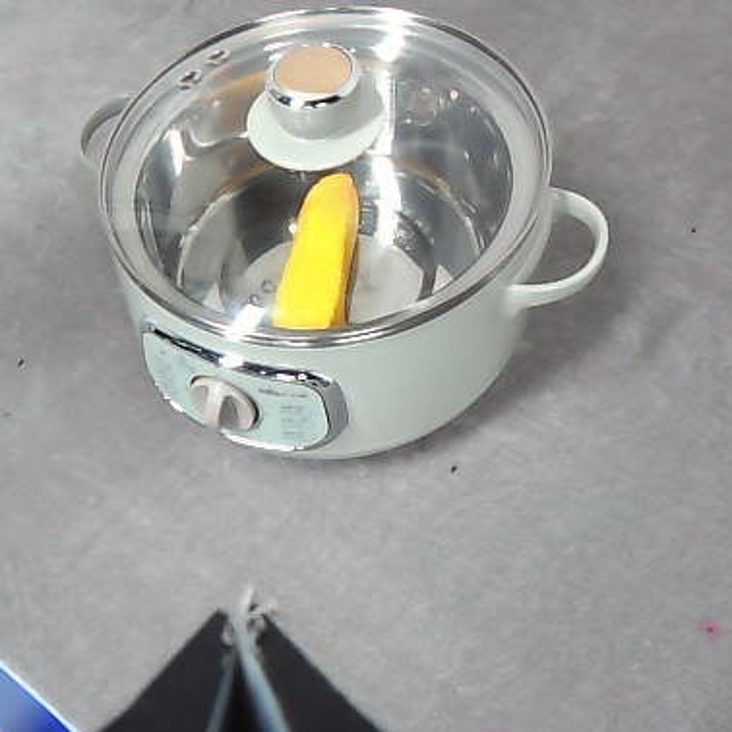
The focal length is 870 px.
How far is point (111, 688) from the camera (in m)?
0.487
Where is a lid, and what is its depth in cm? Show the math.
Pixel: (345, 130)
Endpoints: (101, 176), (547, 176)
Apparent size = 547 - 101 = 446 px
True size ~ 23.7 cm
Distance from the camera = focal length * true size / apparent size = 870 * 23.7 / 446 = 46.2 cm
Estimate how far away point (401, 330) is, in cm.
41.2
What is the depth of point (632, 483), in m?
0.503
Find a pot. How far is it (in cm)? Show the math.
Pixel: (411, 310)
Endpoints: (139, 339), (539, 110)
Apparent size = sqrt((539 - 139)**2 + (339 - 110)**2) = 461 px
True size ~ 24.0 cm
Distance from the camera = focal length * true size / apparent size = 870 * 24.0 / 461 = 45.3 cm
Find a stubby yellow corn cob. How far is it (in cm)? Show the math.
Pixel: (312, 299)
Endpoints: (292, 247), (354, 255)
Apparent size = sqrt((354 - 292)**2 + (255 - 247)**2) = 63 px
True size ~ 3.6 cm
Distance from the camera = focal length * true size / apparent size = 870 * 3.6 / 63 = 49.7 cm
